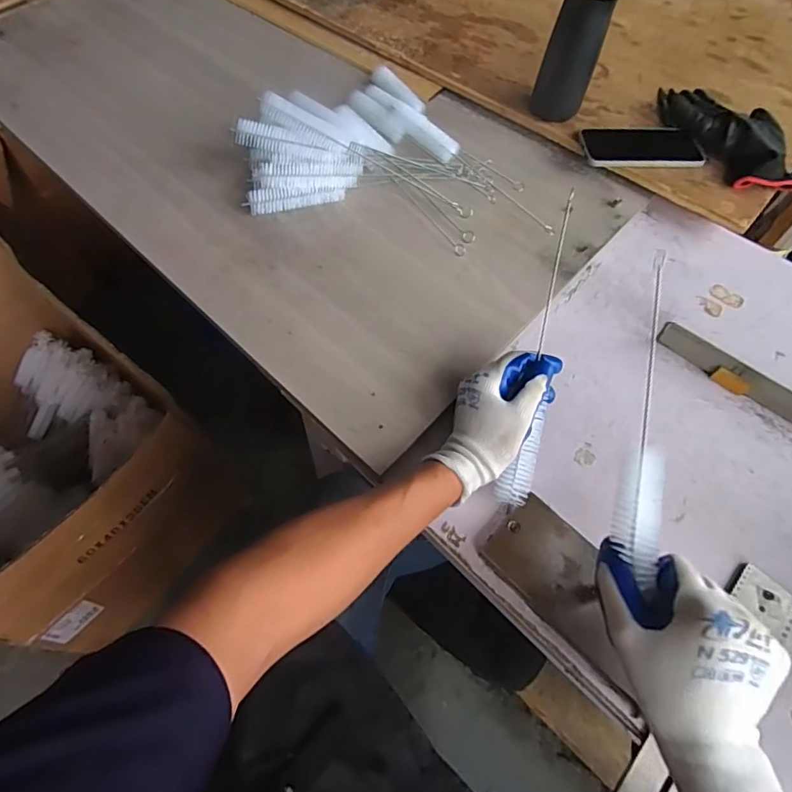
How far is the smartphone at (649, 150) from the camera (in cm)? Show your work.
Edges: (581, 149), (699, 148)
Physical span across the line of sight ≈ 16.8 cm
Apparent span = √((699 − 581)² + (149 − 148)²) = 118 px
Focal length ≈ 510 px
Depth = focal length × physical span ÷ apparent span = 510 × 16.8 ÷ 118 = 72.6 cm
